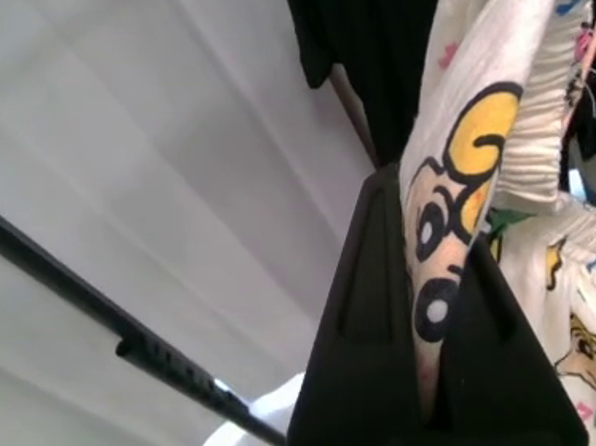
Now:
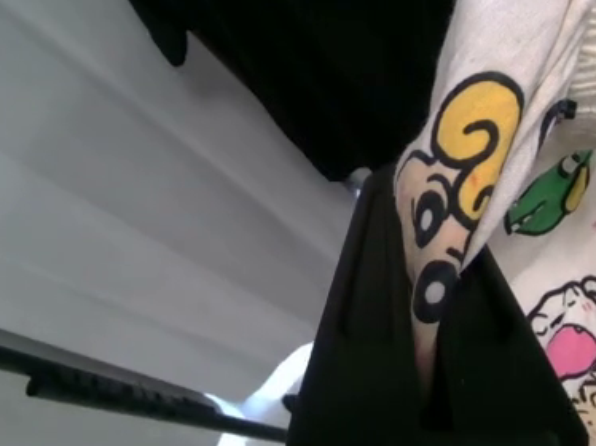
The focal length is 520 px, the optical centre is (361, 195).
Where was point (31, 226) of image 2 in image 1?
[140, 196]
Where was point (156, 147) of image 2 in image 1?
[265, 155]
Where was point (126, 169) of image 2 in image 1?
[234, 168]
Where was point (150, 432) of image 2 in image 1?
[170, 407]
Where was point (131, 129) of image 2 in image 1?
[250, 134]
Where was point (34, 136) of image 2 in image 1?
[170, 119]
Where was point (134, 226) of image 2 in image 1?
[224, 220]
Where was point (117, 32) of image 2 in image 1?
[266, 48]
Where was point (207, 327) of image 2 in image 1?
[253, 327]
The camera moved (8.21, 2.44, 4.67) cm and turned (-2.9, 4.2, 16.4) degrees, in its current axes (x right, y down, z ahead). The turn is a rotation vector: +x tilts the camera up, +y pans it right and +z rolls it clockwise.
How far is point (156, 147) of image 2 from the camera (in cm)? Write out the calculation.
Match in image 1: (265, 155)
Lens distortion: small
Without the rotation = (265, 155) rotated by (2.9, -4.2, -16.4) degrees = (214, 163)
Shift in x = 214 − 156 = 58 px
Pixels from centre = 214 − 361 = -147 px
Depth = (focal length × move right − pixels from centre × move ahead) / shift = (520 × 8.21 − (-147) × 4.67) / 58 = (4269.2 − (-686.49)) / 58 = 4955.69 / 58 = 85.4 cm
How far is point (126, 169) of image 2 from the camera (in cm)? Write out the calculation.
Match in image 1: (234, 168)
Lens distortion: small
Without the rotation = (234, 168) rotated by (2.9, -4.2, -16.4) degrees = (187, 184)
Shift in x = 187 − 126 = 61 px
Pixels from centre = 187 − 361 = -174 px
Depth = (focal length × move right − pixels from centre × move ahead) / shift = (520 × 8.21 − (-174) × 4.67) / 61 = (4269.2 − (-812.58)) / 61 = 5081.78 / 61 = 83.3 cm
